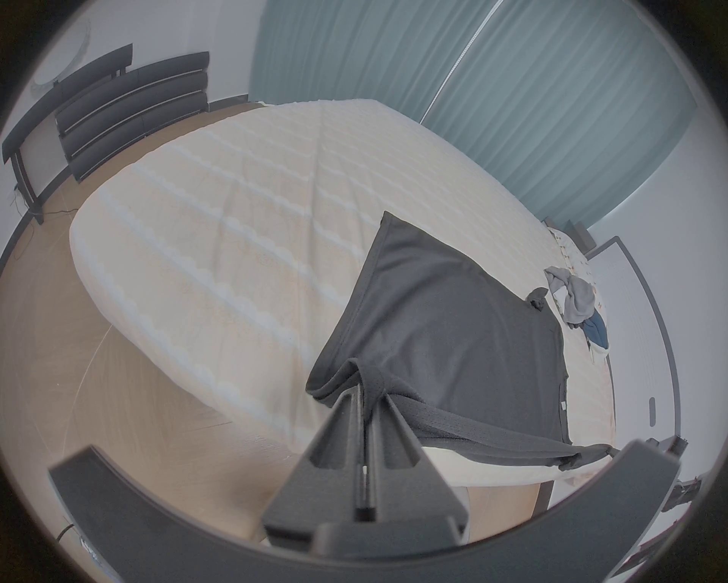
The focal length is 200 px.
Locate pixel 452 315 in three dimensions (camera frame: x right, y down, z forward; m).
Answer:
(0.132, 0.035, 0.274)

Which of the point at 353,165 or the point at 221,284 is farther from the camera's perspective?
the point at 353,165

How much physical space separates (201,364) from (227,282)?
0.279 ft

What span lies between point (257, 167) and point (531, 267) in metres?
0.795

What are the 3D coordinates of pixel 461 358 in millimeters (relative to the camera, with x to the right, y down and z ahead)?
(136, 91, 245)

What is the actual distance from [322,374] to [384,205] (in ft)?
0.975

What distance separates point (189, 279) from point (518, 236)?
91.5 centimetres

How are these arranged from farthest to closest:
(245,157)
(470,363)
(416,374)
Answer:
(245,157), (470,363), (416,374)

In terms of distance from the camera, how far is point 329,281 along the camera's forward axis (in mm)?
230

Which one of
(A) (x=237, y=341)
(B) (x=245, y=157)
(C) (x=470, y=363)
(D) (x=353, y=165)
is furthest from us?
(D) (x=353, y=165)

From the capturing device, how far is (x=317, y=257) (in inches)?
9.39

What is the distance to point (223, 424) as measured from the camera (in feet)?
1.355

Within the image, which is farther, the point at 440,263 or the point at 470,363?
the point at 440,263

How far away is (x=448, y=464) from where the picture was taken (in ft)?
0.575

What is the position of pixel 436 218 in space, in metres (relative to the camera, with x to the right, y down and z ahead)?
(0.160, -0.157, 0.394)

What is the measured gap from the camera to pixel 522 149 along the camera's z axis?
0.967 metres

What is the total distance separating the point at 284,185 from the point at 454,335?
34.0cm

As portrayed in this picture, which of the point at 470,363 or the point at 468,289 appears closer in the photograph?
the point at 470,363

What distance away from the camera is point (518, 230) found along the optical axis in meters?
0.658

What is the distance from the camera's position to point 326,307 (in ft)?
0.700

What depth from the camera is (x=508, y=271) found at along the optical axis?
1.405 feet

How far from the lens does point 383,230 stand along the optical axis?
297 mm

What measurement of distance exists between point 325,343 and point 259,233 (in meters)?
0.155
